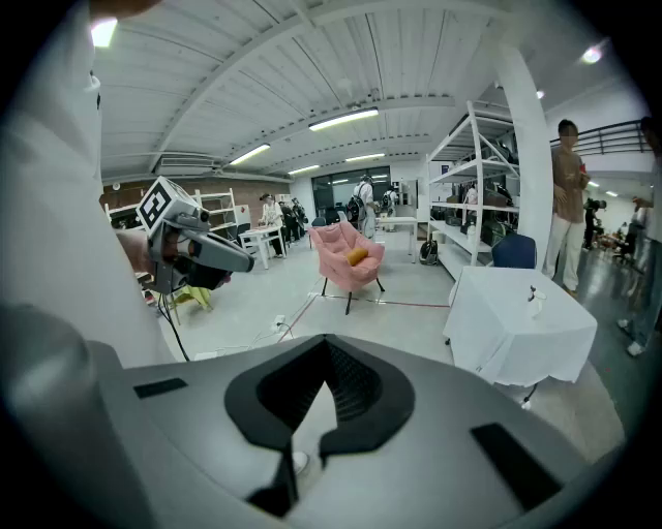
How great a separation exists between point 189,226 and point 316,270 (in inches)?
107.21

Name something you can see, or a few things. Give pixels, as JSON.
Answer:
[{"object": "cup", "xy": [537, 298]}, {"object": "table", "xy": [517, 325]}]

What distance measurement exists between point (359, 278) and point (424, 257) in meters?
1.669

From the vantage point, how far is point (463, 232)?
1777 mm

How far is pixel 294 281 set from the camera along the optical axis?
99.57 inches

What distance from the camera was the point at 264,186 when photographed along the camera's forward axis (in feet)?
18.025

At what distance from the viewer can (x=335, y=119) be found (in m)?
2.129

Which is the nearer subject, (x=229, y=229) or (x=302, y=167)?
(x=229, y=229)

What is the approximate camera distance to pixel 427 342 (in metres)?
1.118

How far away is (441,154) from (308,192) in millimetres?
4537

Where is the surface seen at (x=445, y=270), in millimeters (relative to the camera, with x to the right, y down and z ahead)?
(1925, 142, 2262)

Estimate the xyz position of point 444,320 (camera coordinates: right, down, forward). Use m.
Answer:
(1.139, 0.587, 1.300)

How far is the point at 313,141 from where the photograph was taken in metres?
3.584

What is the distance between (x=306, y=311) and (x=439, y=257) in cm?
226.1

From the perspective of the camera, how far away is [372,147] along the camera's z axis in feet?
13.333

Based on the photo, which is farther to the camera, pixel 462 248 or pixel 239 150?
pixel 239 150

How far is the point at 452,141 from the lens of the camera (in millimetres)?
1426

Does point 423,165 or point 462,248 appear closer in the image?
point 462,248
